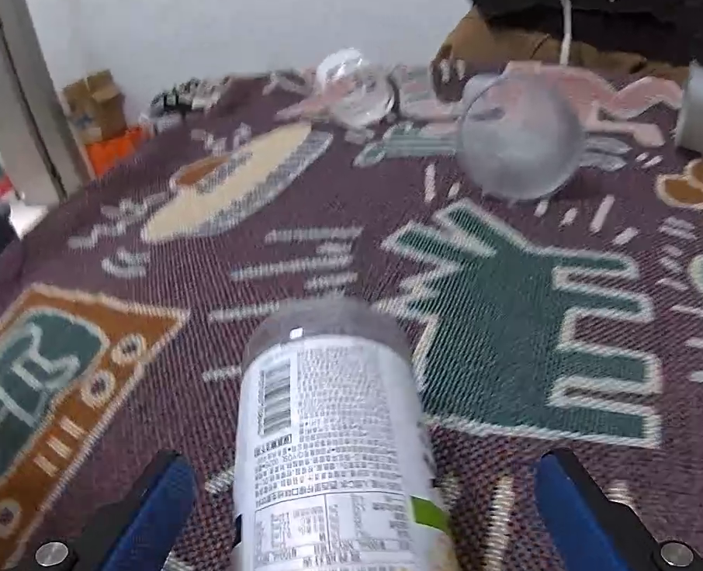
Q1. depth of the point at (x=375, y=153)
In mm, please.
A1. ~399mm

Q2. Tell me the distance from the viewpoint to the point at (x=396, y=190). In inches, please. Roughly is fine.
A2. ~13in

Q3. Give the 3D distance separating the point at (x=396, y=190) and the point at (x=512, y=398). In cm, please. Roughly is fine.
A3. ~20cm

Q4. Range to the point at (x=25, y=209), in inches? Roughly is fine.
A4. ~109in

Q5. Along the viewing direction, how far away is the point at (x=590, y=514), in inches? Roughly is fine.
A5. ~3in

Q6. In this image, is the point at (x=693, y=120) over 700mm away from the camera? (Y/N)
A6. N

